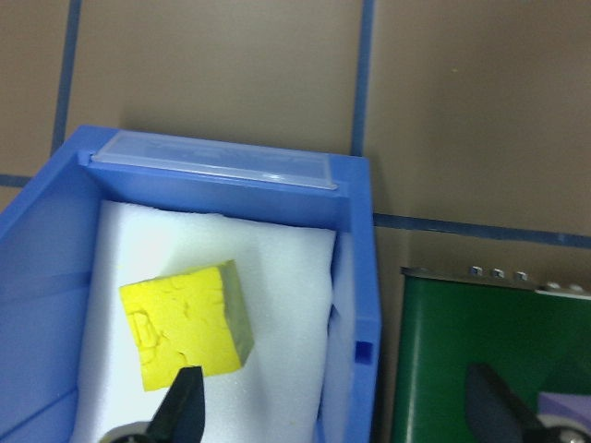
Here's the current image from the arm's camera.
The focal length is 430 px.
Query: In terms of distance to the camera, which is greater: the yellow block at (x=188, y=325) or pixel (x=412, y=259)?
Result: Pixel (x=412, y=259)
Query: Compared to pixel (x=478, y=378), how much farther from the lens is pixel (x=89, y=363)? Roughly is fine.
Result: 17 cm
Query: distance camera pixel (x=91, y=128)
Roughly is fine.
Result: 30 cm
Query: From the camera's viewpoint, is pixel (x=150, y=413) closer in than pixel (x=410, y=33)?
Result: Yep
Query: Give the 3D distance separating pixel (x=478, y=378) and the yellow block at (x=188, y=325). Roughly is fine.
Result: 17 cm
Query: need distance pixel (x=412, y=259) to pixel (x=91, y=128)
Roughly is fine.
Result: 26 cm
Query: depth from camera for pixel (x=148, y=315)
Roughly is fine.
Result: 25 cm
